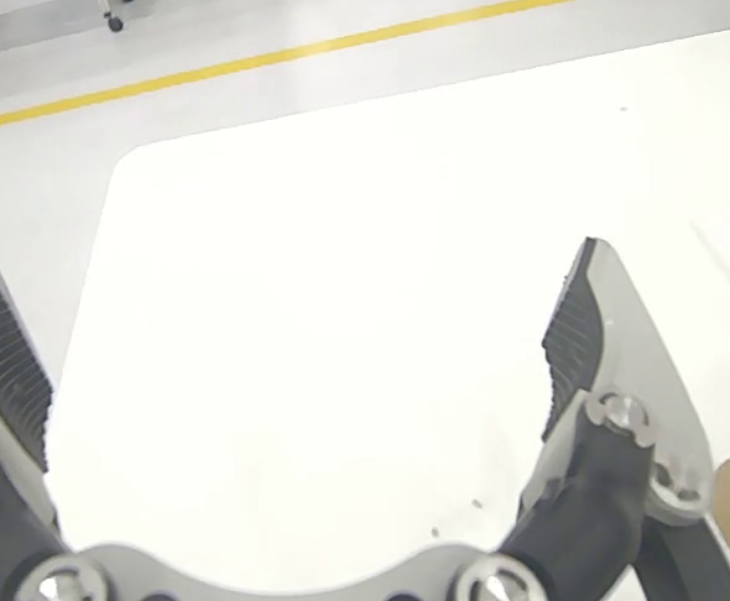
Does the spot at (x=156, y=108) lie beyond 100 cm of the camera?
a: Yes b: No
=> a
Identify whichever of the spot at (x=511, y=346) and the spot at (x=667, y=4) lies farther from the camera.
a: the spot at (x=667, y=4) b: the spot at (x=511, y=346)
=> a
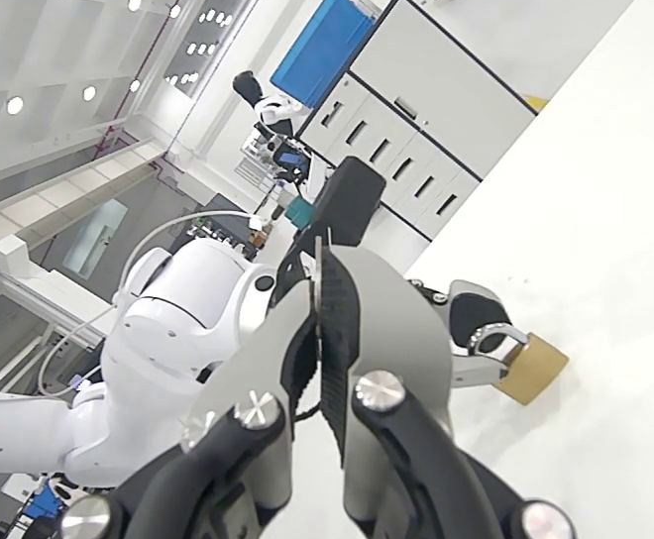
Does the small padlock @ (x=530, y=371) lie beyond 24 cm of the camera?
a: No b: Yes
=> b
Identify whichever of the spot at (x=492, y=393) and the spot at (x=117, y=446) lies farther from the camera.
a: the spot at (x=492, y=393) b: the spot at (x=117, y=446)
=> b
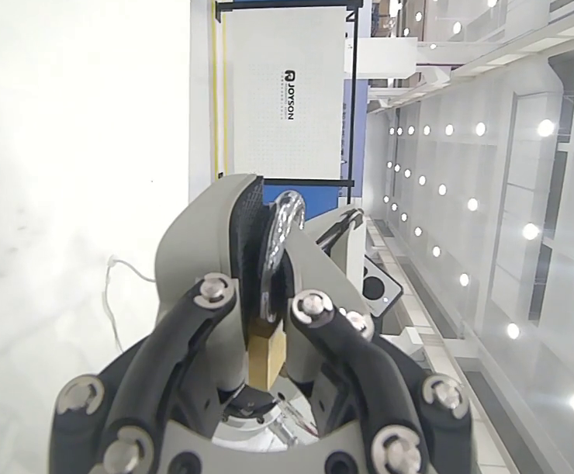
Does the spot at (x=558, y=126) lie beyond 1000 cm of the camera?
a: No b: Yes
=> a
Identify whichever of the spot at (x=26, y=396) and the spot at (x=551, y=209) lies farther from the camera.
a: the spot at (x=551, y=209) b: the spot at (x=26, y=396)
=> a
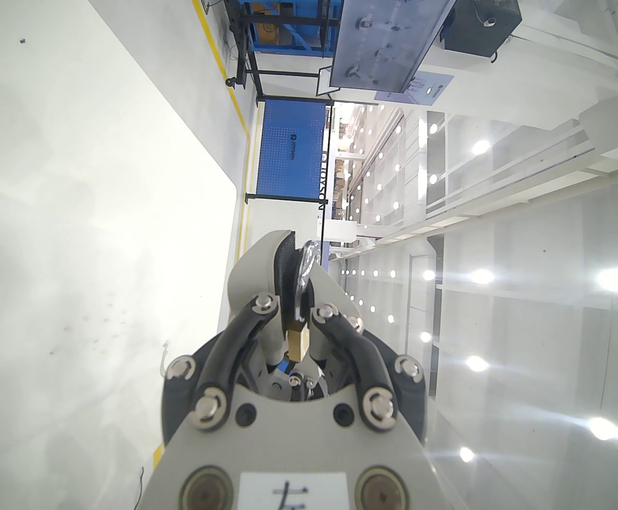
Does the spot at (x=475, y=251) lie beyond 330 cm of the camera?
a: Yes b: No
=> a
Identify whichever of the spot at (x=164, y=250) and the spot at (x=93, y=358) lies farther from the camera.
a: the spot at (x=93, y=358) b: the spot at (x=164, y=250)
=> b
